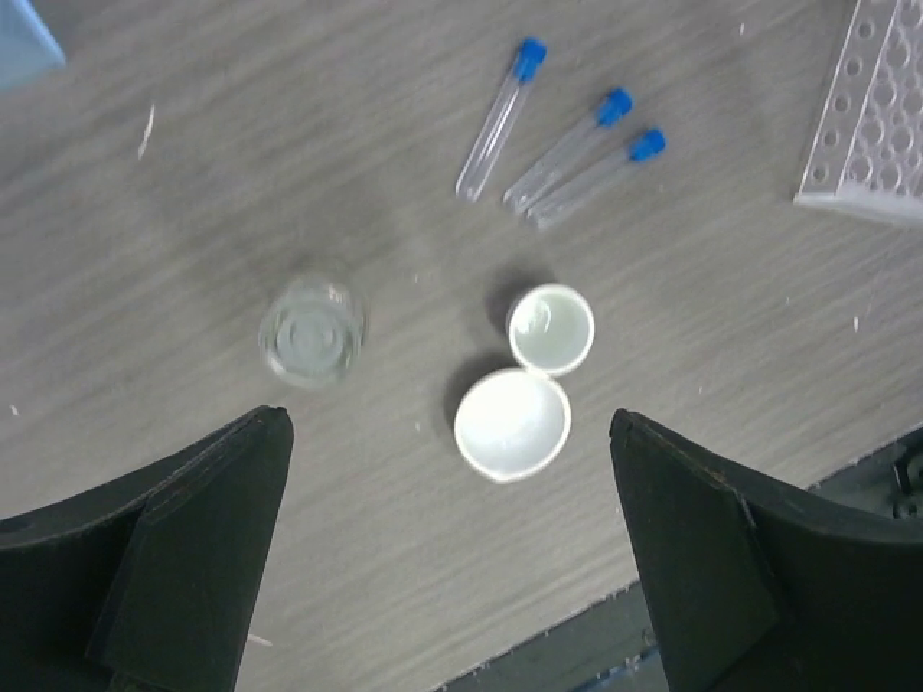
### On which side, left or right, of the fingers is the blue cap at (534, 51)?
right

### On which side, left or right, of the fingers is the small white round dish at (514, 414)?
right

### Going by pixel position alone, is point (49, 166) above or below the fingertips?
above

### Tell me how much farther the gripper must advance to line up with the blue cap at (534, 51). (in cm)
20.8 cm

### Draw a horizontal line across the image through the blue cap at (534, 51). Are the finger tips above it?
no

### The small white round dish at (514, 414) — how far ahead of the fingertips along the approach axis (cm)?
9.6 cm

